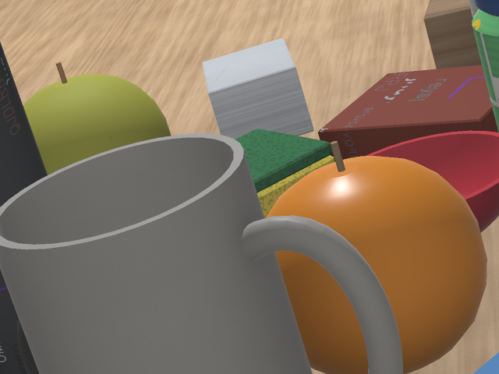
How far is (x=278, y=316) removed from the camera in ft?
1.466

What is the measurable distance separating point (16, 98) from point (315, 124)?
25.1 centimetres

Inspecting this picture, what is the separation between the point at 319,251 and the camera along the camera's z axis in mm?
422

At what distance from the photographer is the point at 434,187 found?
0.508 meters

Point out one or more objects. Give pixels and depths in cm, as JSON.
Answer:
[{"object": "block", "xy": [257, 91], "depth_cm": 79.0}]

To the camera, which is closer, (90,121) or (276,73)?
(90,121)

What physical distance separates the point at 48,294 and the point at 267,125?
1.252ft

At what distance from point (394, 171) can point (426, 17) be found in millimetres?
303

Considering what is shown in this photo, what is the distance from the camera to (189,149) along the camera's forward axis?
0.476 meters

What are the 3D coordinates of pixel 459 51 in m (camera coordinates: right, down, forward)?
(0.109, -0.070, 0.800)

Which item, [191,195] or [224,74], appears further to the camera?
[224,74]

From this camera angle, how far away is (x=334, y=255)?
42.1cm

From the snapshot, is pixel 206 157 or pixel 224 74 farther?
pixel 224 74

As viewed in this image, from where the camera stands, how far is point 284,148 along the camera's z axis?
2.293 ft

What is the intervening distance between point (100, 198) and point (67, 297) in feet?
0.228

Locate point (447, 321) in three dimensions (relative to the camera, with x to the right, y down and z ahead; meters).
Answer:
(0.064, 0.043, 0.499)

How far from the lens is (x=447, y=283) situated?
1.623 ft

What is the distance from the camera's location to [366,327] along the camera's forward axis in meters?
0.426
